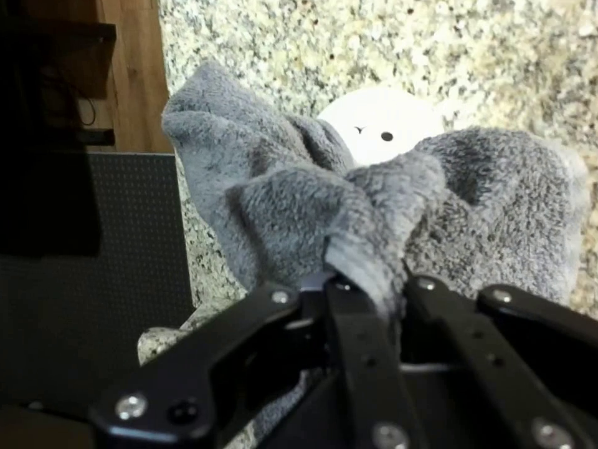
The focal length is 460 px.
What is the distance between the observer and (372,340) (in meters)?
0.098

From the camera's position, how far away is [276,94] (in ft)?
1.460

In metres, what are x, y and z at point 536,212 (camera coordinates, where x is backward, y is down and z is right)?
(-0.166, -0.004, 0.084)

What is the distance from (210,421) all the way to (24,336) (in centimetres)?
229.6

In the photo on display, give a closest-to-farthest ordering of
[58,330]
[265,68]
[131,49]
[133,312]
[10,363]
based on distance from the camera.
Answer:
1. [265,68]
2. [131,49]
3. [133,312]
4. [58,330]
5. [10,363]

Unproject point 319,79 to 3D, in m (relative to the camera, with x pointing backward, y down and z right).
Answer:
(-0.429, -0.136, 0.019)

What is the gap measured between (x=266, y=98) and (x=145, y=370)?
0.388 m

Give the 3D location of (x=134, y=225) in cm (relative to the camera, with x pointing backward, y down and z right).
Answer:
(-161.9, 0.3, -59.3)

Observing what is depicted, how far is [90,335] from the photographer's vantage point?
1.861 metres

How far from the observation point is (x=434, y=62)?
399 mm

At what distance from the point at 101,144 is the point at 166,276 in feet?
1.690

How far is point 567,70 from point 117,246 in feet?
5.207

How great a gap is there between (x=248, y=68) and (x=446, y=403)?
16.08 inches

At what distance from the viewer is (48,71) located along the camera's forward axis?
4.938 feet

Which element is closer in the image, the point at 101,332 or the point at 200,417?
the point at 200,417

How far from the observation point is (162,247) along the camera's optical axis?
63.66 inches

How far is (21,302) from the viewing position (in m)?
1.921

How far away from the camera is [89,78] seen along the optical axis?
147.6 cm

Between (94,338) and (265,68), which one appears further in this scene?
(94,338)

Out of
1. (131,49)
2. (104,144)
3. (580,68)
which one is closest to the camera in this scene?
(580,68)

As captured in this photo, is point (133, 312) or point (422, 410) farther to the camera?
point (133, 312)

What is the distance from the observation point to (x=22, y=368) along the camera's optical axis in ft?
6.755

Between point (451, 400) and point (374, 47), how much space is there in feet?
1.221
